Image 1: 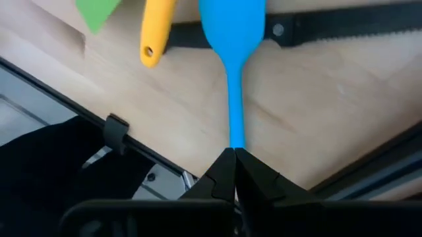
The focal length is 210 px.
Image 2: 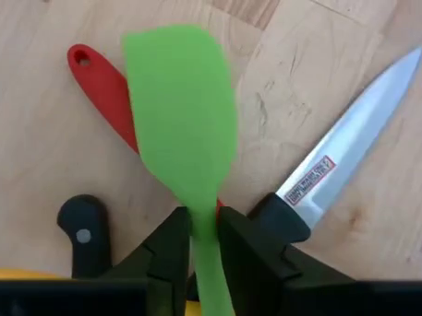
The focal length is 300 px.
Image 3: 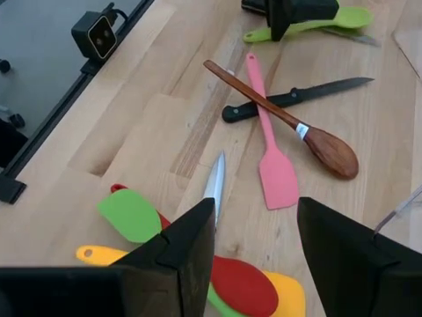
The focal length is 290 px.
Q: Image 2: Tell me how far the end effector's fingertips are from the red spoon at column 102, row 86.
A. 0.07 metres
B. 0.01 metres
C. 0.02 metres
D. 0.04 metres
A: A
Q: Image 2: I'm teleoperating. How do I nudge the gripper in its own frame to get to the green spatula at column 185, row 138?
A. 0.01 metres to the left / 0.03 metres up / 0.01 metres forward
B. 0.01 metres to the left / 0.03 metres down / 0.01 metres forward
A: A
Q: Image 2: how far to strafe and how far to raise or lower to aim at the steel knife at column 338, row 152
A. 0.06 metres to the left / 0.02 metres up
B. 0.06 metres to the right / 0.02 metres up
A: B
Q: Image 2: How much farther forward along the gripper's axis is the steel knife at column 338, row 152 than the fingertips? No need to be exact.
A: 0.03 metres
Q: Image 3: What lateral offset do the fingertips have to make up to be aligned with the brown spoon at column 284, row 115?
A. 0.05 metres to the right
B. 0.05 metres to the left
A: A
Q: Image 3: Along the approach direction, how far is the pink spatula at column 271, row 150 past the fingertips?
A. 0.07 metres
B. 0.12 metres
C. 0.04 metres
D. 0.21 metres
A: D
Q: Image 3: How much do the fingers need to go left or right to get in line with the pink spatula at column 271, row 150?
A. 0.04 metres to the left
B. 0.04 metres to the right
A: B
